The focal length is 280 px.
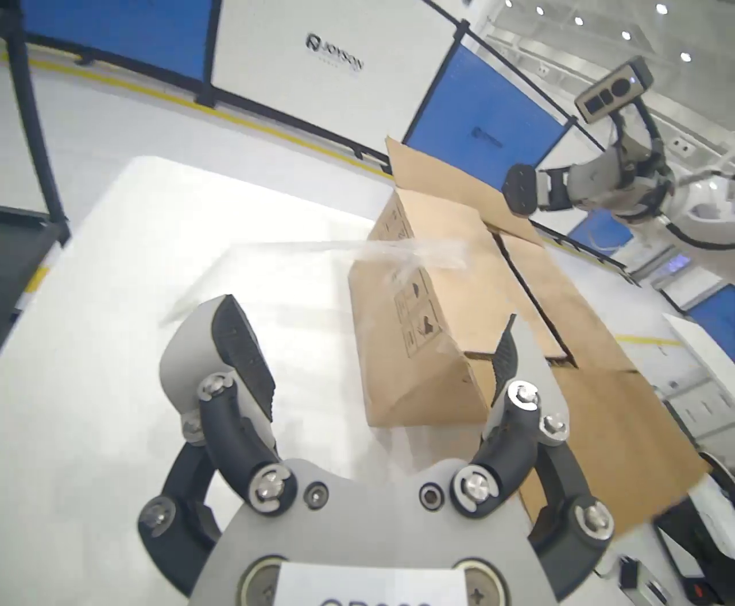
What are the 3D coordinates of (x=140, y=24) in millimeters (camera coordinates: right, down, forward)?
(-1385, -1645, 1415)

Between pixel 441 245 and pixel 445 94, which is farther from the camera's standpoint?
pixel 445 94

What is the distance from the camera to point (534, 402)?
0.083 meters

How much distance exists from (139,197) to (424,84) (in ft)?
7.773

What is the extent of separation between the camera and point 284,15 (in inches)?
61.41

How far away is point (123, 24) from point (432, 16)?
1.907 meters

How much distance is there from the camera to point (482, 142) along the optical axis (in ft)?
8.126

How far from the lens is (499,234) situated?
1.311 ft

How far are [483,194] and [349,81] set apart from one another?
2.082 meters

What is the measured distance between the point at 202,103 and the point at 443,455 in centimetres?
248.2

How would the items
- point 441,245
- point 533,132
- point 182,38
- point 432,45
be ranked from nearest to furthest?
1. point 441,245
2. point 182,38
3. point 432,45
4. point 533,132

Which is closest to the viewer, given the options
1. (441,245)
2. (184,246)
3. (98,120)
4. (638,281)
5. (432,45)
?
(441,245)

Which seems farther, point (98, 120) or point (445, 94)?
point (445, 94)

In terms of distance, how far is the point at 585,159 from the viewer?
279.7 cm

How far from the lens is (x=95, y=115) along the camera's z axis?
1.260 metres

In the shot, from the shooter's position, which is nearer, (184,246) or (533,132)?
(184,246)

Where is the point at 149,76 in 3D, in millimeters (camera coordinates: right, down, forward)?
(-1476, -1484, 1638)

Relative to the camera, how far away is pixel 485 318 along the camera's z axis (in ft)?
0.767

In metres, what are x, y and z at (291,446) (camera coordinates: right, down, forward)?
(-0.079, 0.135, 0.254)

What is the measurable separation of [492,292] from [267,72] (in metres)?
2.318

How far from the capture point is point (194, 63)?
1634 mm

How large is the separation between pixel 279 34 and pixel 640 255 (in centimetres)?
540.0

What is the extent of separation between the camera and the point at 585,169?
27.0 cm
